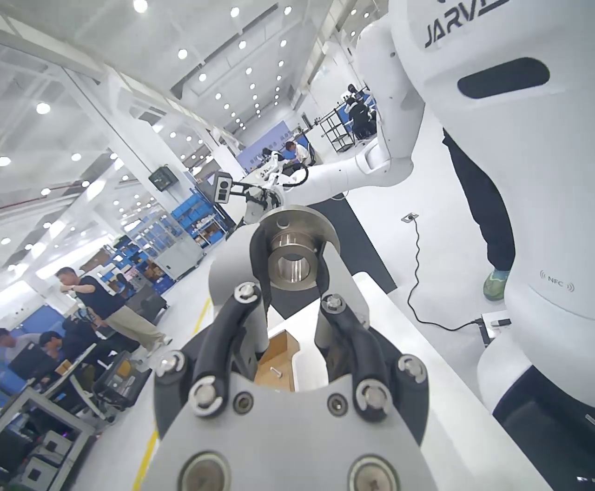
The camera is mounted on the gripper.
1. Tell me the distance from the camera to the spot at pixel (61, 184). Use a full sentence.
Looking through the camera, the spot at pixel (61, 184) is about 482 cm away.
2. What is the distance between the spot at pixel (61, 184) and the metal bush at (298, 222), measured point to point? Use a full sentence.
The straight-line distance between the spot at pixel (61, 184) and the metal bush at (298, 222) is 726 cm.
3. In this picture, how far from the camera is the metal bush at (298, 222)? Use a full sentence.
The picture puts the metal bush at (298, 222) at a depth of 13 cm.
